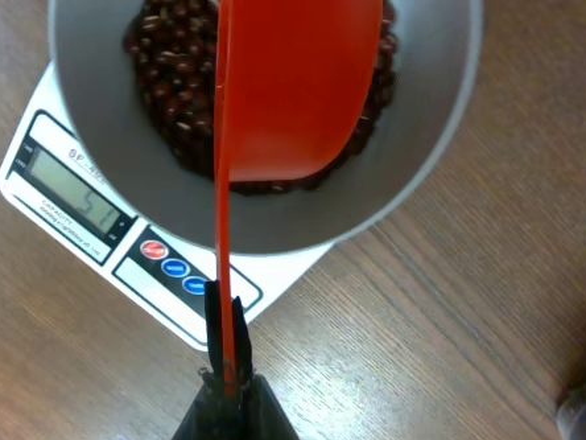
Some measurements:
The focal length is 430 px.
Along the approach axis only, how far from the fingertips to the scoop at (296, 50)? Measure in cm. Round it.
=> 2
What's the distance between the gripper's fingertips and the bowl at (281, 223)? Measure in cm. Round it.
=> 7
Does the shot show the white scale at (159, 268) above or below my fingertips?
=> above
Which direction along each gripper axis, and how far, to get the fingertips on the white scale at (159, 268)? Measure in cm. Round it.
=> 4 left, then 4 down, then 13 forward
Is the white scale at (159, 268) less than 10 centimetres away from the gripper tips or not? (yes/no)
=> no
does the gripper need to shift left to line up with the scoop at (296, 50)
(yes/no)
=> no
